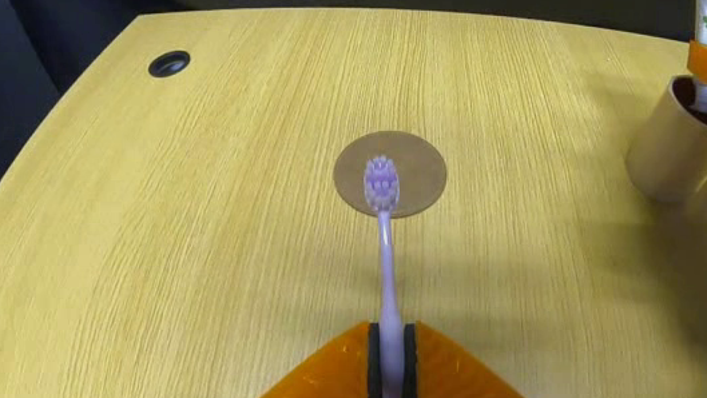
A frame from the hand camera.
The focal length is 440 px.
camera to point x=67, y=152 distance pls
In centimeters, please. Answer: 39.0
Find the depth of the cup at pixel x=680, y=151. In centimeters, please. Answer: 26.6
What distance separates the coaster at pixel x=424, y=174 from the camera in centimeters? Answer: 35.4
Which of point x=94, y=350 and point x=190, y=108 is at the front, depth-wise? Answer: point x=94, y=350
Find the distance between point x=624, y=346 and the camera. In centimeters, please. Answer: 24.2
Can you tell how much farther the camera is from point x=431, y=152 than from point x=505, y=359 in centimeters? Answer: 12.1
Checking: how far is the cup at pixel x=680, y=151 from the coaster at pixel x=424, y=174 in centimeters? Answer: 22.1
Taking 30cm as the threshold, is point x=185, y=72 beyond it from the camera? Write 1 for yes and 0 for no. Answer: 1
